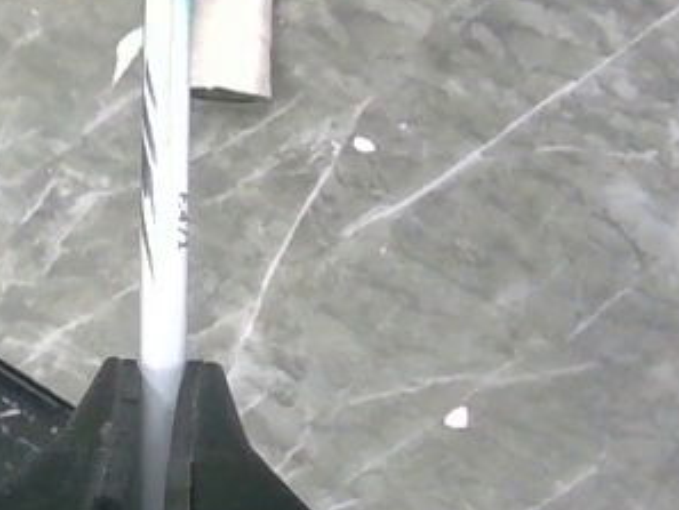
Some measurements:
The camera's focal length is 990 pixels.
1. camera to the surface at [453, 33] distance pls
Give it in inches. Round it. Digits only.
14
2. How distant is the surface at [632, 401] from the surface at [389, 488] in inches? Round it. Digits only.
4
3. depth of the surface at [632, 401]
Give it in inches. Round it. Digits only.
15
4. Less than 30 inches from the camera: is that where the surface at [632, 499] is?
Yes.
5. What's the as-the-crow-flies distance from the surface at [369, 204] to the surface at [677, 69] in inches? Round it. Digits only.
5
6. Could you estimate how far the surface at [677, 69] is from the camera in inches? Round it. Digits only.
15
